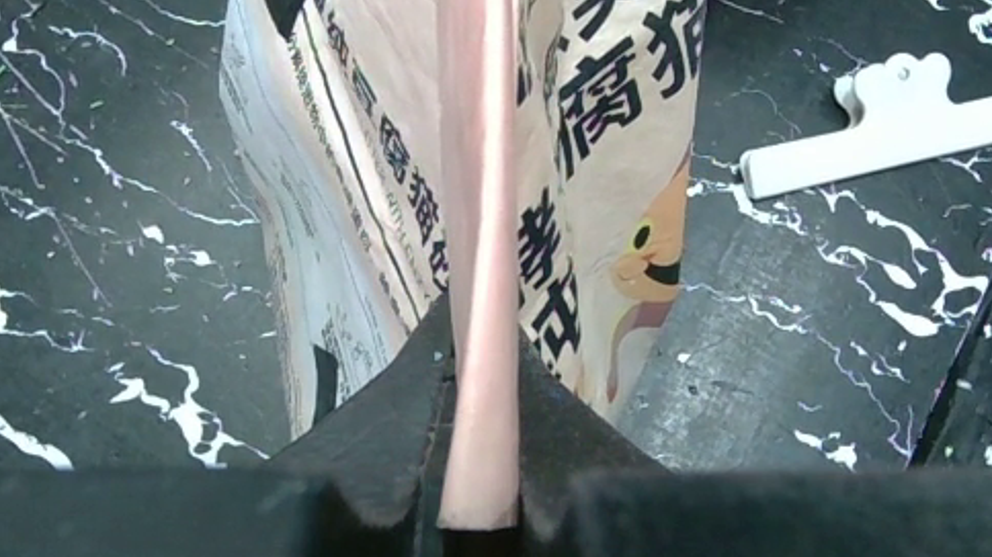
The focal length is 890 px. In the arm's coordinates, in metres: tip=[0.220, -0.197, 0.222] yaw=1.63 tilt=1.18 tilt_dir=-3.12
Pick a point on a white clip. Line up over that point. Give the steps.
White clip: pixel (911, 127)
Where the gripper would land: (473, 318)
Gap right in the image ≈ 0.197 m
Gap up in the image ≈ 0.119 m
Image right, in the arm's axes = (cos(yaw), sin(yaw)) = (cos(1.63), sin(1.63)) = (-0.059, 0.998)
Image up, in the arm's axes = (-sin(yaw), cos(yaw)) = (-0.998, -0.059)
Move = gap right × image right + gap up × image up = 0.197 × (-0.059, 0.998) + 0.119 × (-0.998, -0.059) = (-0.130, 0.190) m
Target = tip + move = (0.220, -0.197) + (-0.130, 0.190) = (0.090, -0.007) m
Distance to move = √((-0.130)² + 0.190²) = 0.230 m
Lined up before moving (within 0.02 m)? 0.230 ≥ 0.02, so no
